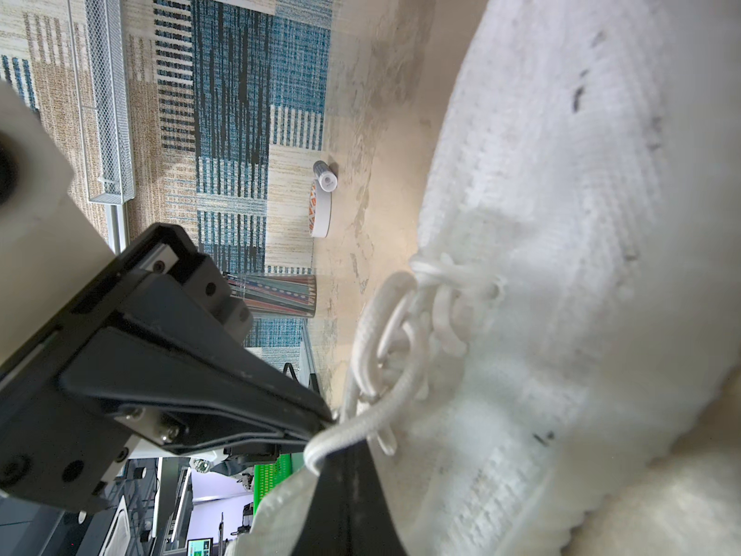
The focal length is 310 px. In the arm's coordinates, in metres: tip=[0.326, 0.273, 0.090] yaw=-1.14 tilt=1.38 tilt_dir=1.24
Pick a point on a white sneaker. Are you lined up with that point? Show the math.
White sneaker: pixel (610, 188)
Where the gripper would land, going straight down: (405, 448)
Error right in the image: about 0.059 m
Error up in the image: about 0.057 m
Image right, in the arm's axes = (cos(yaw), sin(yaw)) = (cos(-1.14), sin(-1.14)) = (0.418, -0.909)
Image up, in the arm's axes = (-sin(yaw), cos(yaw)) = (0.909, 0.418)
Move = error right * image right + error up * image up = 0.059 * (0.418, -0.909) + 0.057 * (0.909, 0.418) = (0.076, -0.030) m
Target = tip + move = (0.326, 0.273) + (0.076, -0.030) = (0.402, 0.243) m
Distance to move = sqrt(0.076^2 + (-0.030)^2) = 0.082 m
Lined up (within 0.02 m)? 0.082 >= 0.02, so no
